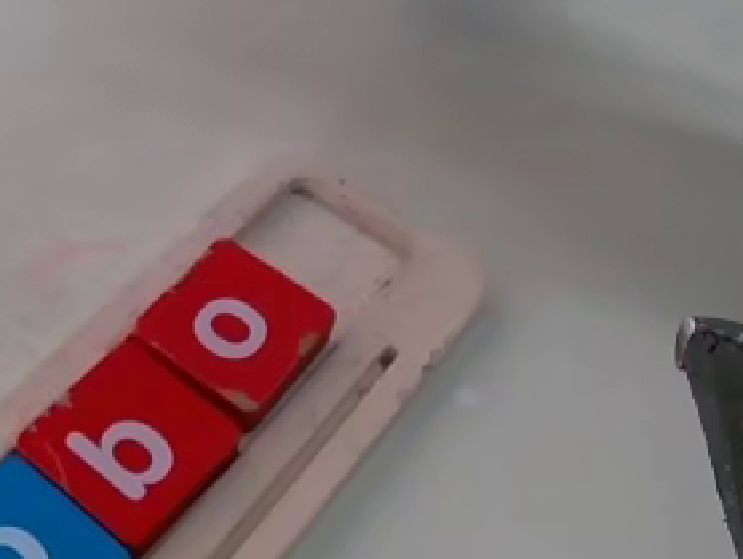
Would a 0.5 inches slot accommodate the red block at [134, 442] widthwise? Write 1 for yes and 0 for no.
=> 0
From the camera, how far is the red block at [134, 442]? Reply in plain English.
=> It's roughly 7.8 inches from the lens.
